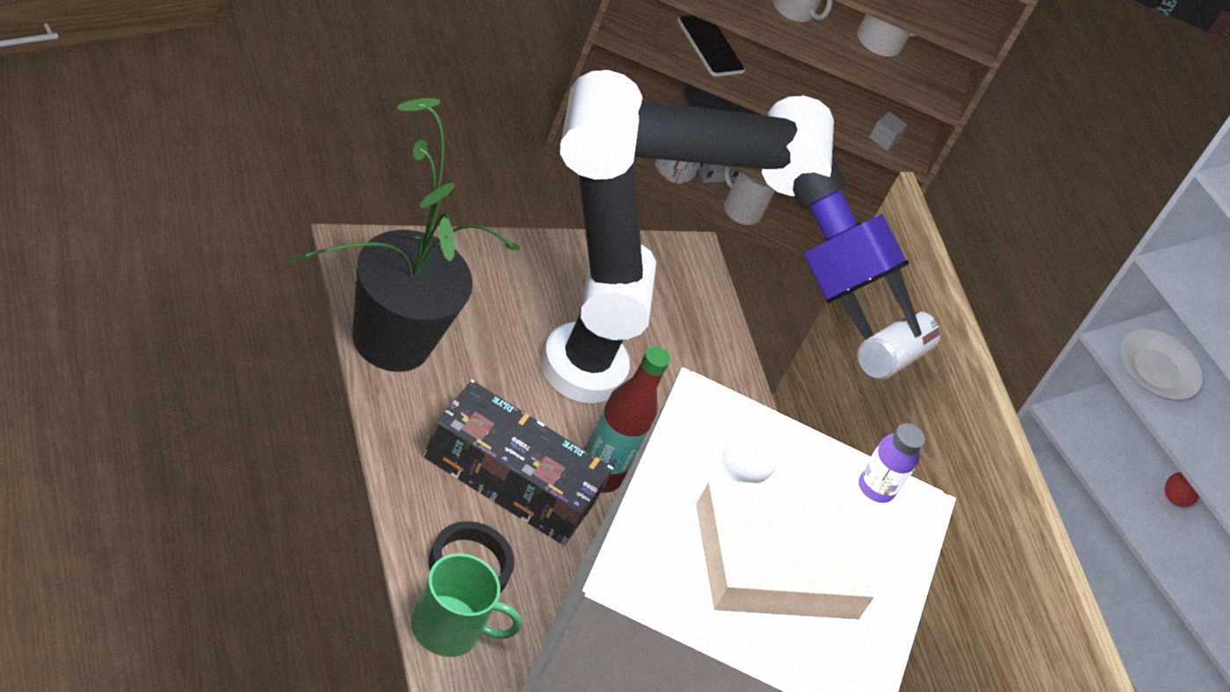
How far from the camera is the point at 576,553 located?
8.604 feet

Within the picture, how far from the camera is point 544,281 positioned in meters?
2.888

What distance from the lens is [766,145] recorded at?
263.2 cm

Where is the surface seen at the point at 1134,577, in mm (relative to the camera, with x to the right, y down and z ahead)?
(957, 426, 4071)

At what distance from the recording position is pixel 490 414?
262.6 cm

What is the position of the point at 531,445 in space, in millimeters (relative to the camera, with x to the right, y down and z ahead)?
(-98, 118, 2614)

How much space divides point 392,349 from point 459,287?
0.112m

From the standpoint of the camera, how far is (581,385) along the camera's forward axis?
274.9 cm

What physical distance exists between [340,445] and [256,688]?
1.644 feet

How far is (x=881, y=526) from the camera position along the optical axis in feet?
7.299

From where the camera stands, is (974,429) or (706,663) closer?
(706,663)

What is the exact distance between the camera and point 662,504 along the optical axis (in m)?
2.157

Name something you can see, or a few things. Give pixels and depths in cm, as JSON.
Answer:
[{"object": "bottle", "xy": [892, 464], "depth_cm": 219.9}]

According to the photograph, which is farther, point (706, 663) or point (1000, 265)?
point (1000, 265)

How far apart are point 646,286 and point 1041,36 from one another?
2.666m

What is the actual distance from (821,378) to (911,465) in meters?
1.074

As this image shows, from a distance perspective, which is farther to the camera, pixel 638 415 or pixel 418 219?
pixel 418 219

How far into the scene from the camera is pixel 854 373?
3.180 meters
